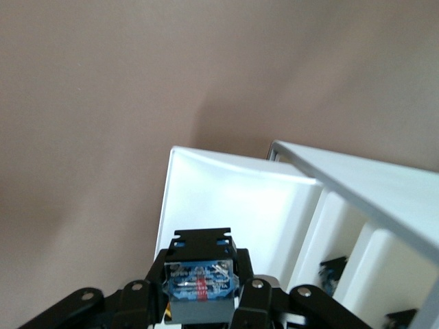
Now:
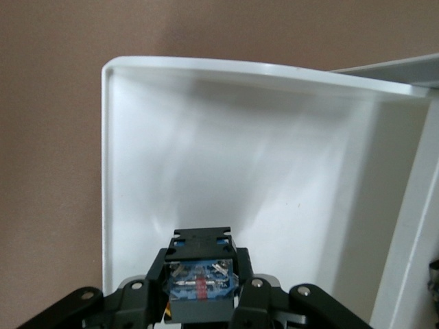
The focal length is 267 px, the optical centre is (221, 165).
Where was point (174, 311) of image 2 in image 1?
moved
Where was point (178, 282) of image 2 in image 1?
moved
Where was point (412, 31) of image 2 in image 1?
[361, 115]
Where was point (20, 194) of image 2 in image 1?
[106, 192]
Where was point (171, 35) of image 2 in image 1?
[204, 110]
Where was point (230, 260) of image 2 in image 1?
moved
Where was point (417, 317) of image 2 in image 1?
hidden
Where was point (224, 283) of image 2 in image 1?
moved
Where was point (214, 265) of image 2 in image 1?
moved
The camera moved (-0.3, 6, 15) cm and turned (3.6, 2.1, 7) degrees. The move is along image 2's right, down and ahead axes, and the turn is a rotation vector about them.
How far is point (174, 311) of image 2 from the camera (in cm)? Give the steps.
Same point in image 1: it moved, so can't triangulate
Estimated depth ≈ 12.2 cm
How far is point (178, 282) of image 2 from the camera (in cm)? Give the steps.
Same point in image 1: it moved, so can't triangulate
Estimated depth ≈ 12.4 cm
